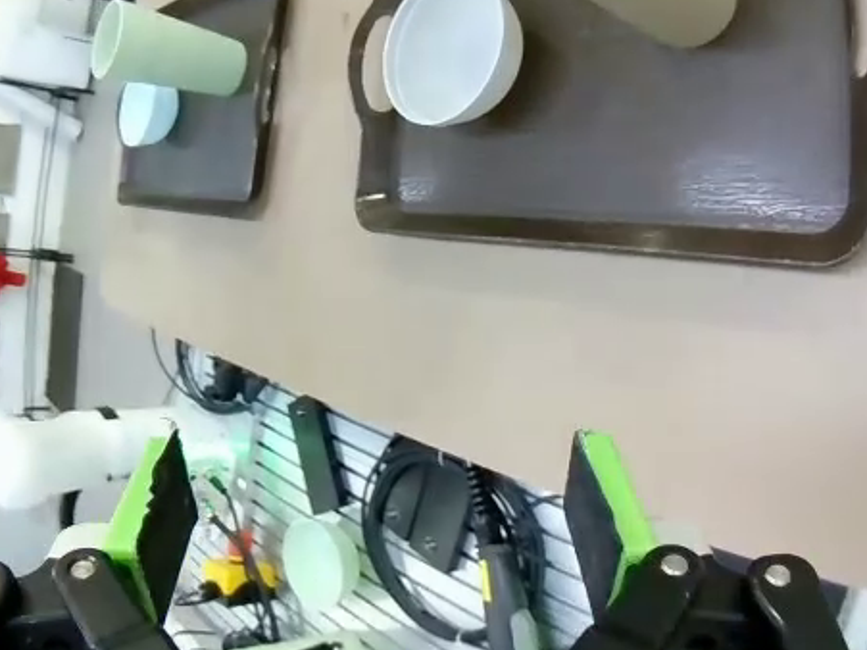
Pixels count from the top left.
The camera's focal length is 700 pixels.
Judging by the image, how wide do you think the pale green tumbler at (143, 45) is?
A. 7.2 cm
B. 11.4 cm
A
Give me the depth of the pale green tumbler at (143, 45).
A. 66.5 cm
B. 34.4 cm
A
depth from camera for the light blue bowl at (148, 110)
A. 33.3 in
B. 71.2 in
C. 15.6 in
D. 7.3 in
A
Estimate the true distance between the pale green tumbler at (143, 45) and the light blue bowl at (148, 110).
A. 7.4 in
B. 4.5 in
A
